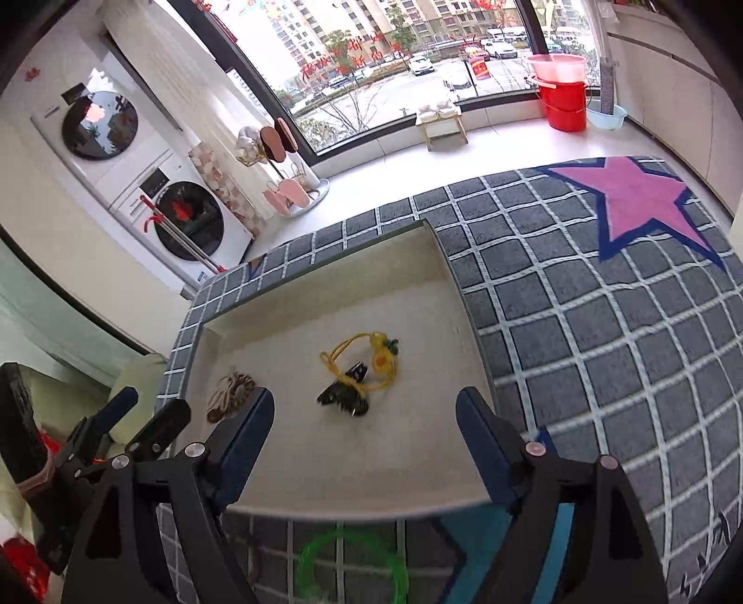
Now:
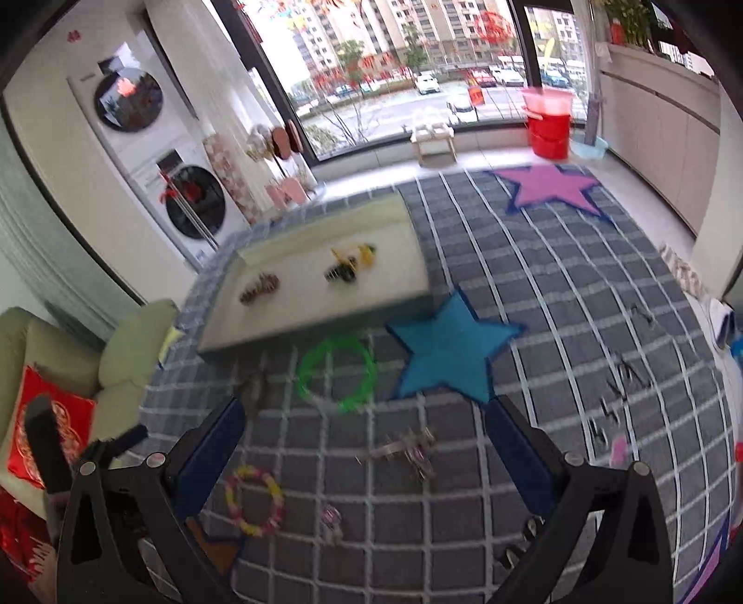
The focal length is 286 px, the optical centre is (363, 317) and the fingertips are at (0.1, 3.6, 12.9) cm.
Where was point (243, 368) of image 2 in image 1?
[229, 522]
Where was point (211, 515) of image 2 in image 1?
out of view
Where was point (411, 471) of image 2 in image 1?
out of view
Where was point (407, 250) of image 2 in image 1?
[453, 344]
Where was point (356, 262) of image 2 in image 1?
[367, 374]
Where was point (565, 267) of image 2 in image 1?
[692, 372]
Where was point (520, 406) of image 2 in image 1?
out of view
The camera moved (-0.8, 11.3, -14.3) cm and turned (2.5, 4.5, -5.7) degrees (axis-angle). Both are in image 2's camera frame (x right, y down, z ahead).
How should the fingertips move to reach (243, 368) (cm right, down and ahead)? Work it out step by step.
Same point in image 1: (229, 522)
Lens distortion: too large to triangulate
Depth by eye ≈ 31.3 cm
Right of the camera ≈ -14.2 cm
Down from the camera ≈ 6.0 cm
From the fingertips = (right, down, depth) - fingertips = (-14.2, 6.0, 31.3) - (0.1, 3.6, 12.9) = (-14.3, 2.4, 18.4) cm
Between the fingers? no
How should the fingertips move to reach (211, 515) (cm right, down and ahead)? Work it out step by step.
Same point in image 1: out of view, so can't triangulate
Depth by eye ≈ 20.5 cm
Right of the camera ≈ -15.3 cm
Down from the camera ≈ 20.0 cm
From the fingertips = (right, down, depth) - fingertips = (-15.3, 20.0, 20.5) - (0.1, 3.6, 12.9) = (-15.4, 16.4, 7.6) cm
Between the fingers? no
